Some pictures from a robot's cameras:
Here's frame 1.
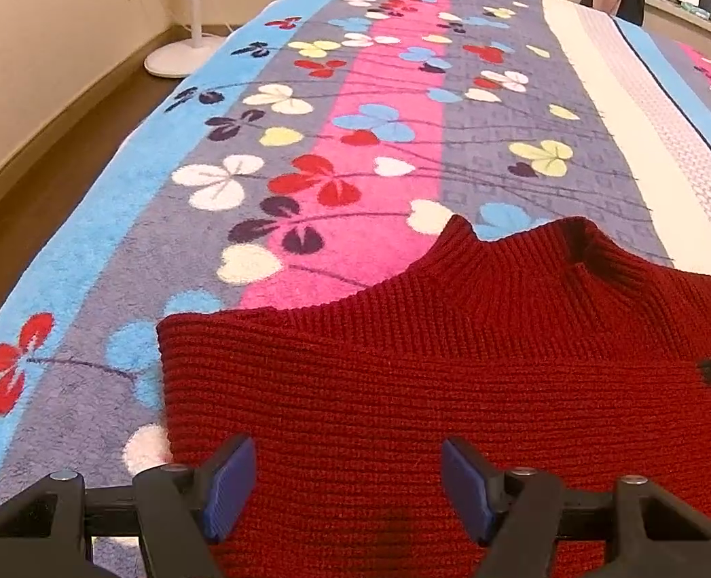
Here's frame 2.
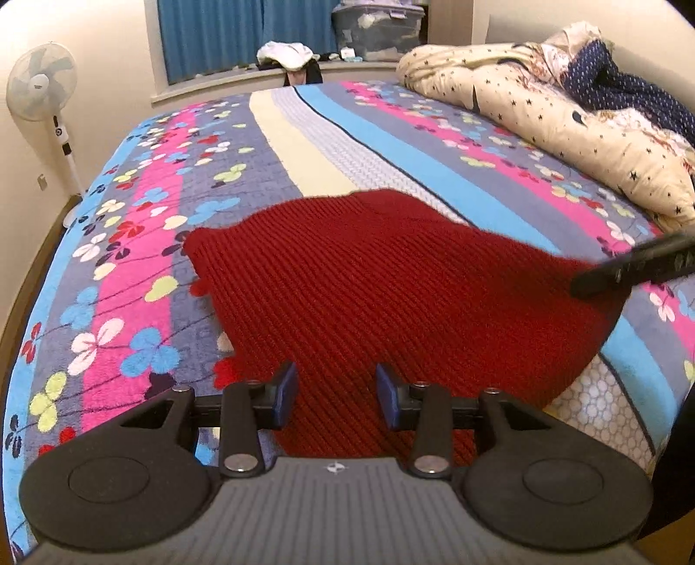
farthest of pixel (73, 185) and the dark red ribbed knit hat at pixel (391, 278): Pixel (73, 185).
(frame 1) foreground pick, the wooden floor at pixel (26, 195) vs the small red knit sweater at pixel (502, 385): The small red knit sweater.
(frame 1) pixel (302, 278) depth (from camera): 307 mm.
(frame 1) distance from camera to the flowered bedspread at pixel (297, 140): 428 mm.
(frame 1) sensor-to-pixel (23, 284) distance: 293 mm.
